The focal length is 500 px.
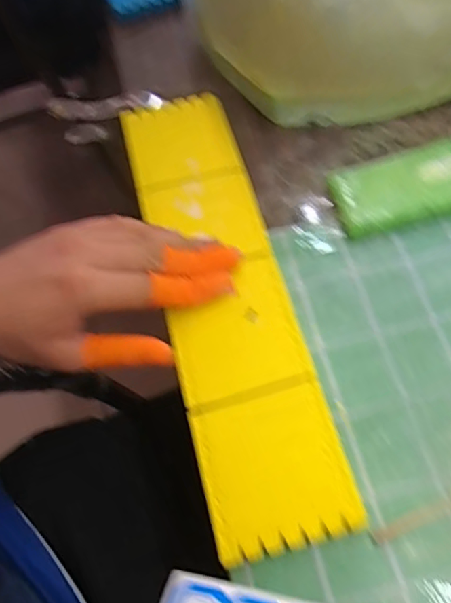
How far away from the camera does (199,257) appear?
12.94 inches

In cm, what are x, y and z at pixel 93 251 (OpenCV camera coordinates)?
(-8.0, -3.0, 30.5)

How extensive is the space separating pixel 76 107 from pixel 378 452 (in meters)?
0.385

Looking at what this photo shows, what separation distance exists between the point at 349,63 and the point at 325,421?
0.906 feet

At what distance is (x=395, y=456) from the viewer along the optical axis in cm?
28.4

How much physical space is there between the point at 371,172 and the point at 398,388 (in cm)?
16.4

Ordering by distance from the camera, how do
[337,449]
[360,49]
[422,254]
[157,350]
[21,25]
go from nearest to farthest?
[337,449] < [157,350] < [422,254] < [360,49] < [21,25]

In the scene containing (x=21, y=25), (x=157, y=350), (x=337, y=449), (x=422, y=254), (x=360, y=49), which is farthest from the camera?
(x=21, y=25)

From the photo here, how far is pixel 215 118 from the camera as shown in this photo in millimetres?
409

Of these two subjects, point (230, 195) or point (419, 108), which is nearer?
point (230, 195)

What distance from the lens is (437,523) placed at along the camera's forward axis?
25.7cm

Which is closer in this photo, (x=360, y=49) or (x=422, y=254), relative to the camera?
(x=422, y=254)

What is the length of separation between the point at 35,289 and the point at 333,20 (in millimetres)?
277

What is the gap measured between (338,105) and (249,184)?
0.110 meters

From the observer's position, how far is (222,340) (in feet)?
1.043

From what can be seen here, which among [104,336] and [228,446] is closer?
[228,446]

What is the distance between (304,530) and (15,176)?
1.420 metres

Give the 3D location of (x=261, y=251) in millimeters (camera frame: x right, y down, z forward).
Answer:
(25, -34, 350)

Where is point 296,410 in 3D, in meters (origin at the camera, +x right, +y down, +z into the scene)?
(0.042, 0.065, 0.291)

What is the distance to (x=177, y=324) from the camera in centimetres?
32.3

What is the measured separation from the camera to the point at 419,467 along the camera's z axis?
27.9 cm

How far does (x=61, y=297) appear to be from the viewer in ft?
0.953

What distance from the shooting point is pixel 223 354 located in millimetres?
313
